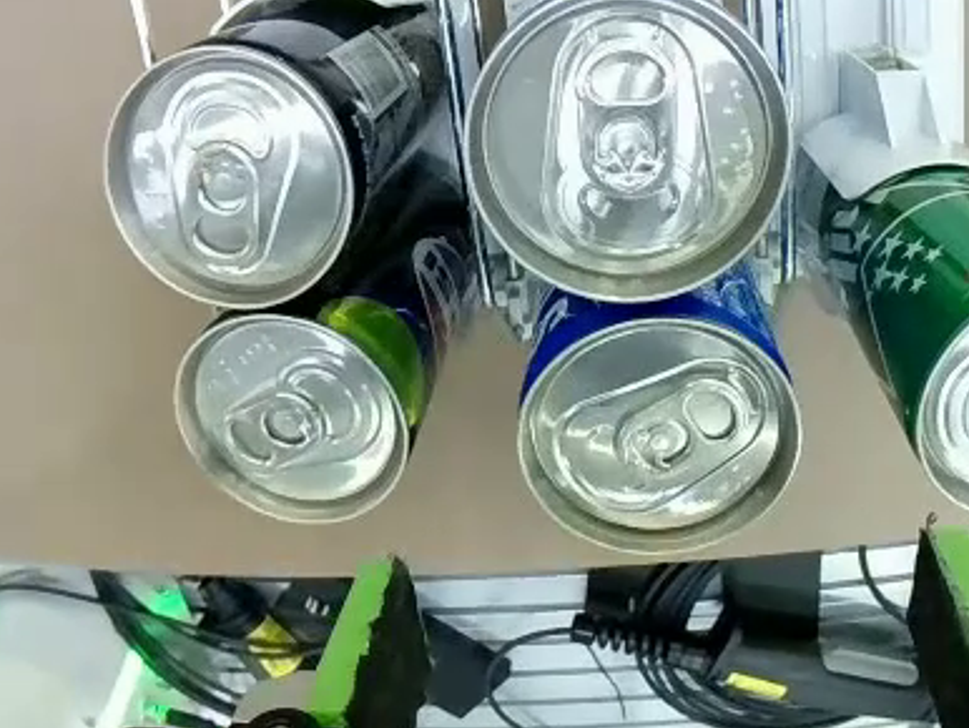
[request] Which lateral direction should the second-row blue can at (661, 430) be displaced in so that it is horizontally centred in the frame, the camera remaining stationary?
[reply] left
[request] Is the second-row blue can at (661, 430) too wide for the robot's fingers, which open to 10 cm? (Y/N)
[reply] N
